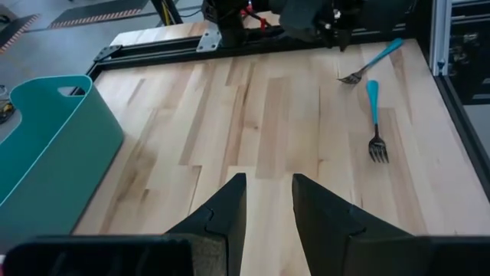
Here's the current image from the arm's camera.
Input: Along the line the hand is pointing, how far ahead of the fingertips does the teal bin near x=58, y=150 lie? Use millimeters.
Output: 207 millimeters ahead.
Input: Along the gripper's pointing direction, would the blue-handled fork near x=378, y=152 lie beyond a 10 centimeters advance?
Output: yep
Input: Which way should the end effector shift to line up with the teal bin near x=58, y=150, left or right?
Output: Left, as far as I can tell.
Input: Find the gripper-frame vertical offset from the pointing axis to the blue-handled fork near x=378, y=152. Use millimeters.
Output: Shift 77 millimeters down.
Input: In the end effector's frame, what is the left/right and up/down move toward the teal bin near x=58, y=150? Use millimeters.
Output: Move the gripper 264 millimeters left and 70 millimeters down.
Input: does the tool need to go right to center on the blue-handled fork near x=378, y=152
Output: yep
